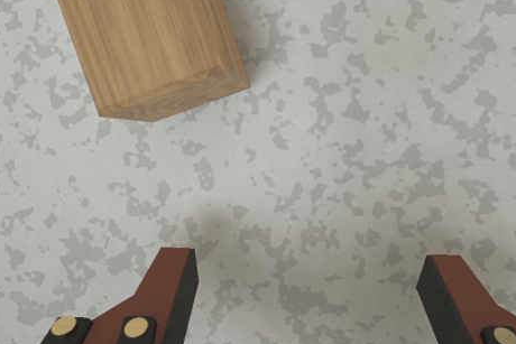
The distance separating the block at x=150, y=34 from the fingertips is 7.4 centimeters.
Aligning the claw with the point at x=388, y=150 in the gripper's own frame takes 2.7 centimeters to the right and 2.2 centimeters up.
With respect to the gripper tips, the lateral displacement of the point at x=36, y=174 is 9.5 centimeters to the left.
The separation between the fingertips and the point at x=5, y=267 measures 11.2 centimeters.
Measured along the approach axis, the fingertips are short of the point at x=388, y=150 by 3.0 centimeters.
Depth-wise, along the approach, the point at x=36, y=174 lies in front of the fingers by 3.3 centimeters.
